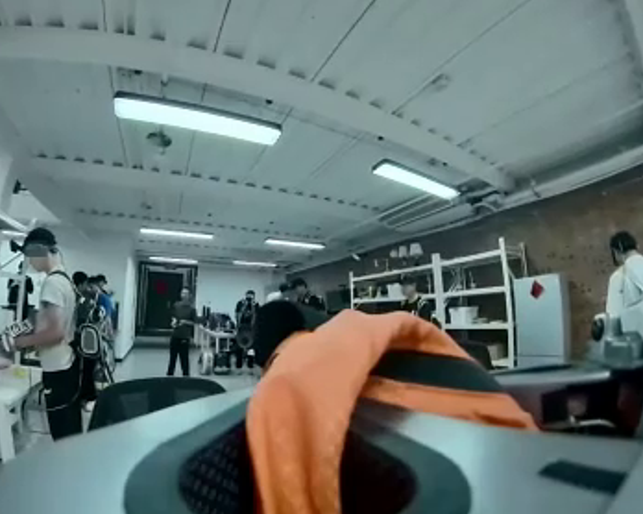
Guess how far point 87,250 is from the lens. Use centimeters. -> approximately 378.0 centimeters
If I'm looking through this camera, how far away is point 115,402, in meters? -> approximately 0.456 meters
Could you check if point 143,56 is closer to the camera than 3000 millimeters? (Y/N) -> Y
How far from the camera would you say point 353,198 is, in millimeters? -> approximately 4148 millimeters
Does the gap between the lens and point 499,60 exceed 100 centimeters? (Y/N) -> Y
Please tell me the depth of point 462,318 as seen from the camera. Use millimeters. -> approximately 3419 millimeters
